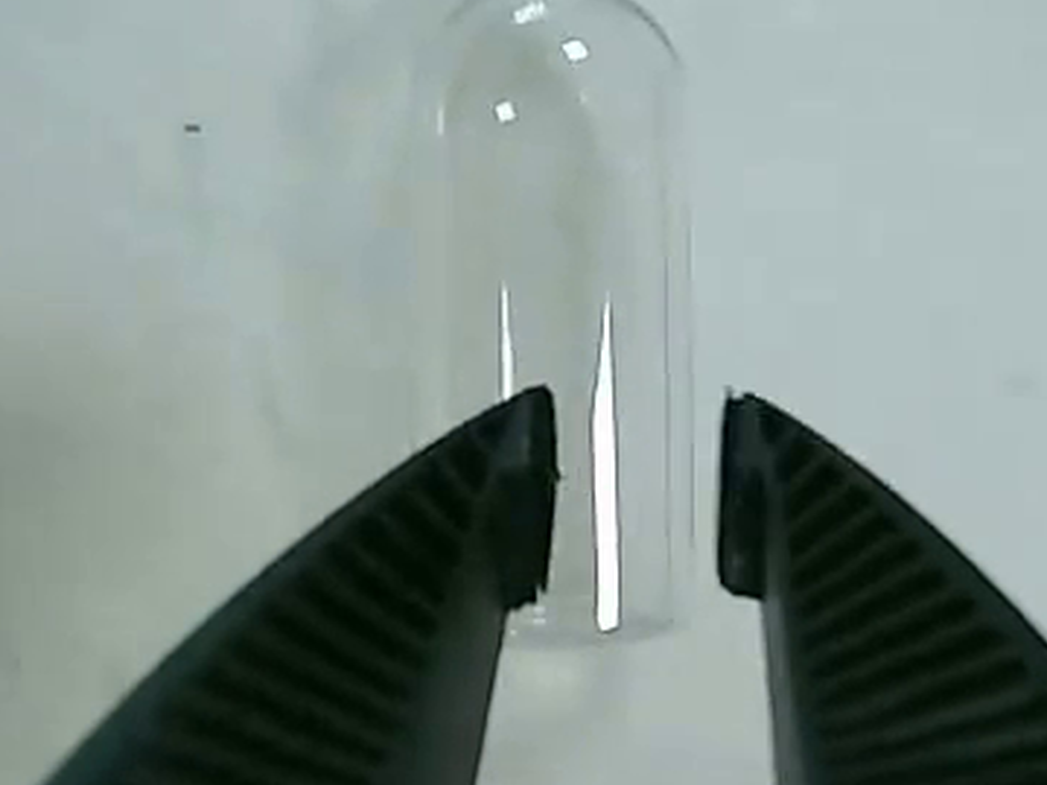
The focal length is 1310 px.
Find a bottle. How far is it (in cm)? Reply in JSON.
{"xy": [549, 86], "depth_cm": 23.7}
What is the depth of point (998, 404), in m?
0.253
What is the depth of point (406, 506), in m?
0.116
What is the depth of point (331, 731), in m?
0.091
